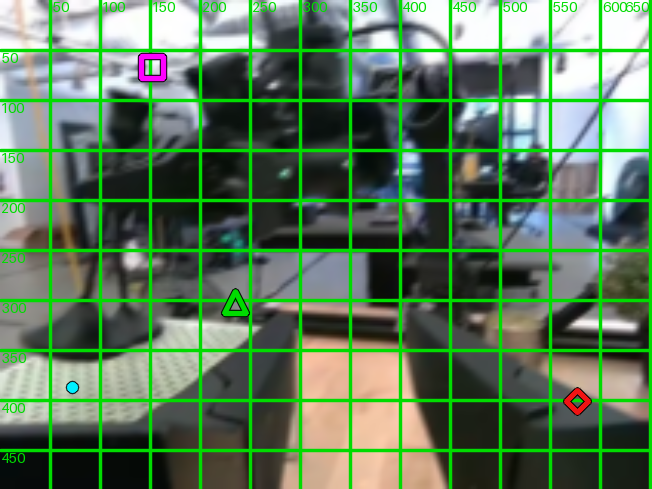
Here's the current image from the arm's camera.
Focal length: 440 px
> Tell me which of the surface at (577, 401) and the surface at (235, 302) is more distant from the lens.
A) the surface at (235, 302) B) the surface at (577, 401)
A
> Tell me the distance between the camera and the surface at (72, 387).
0.3 m.
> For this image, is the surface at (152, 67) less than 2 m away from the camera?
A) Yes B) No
B
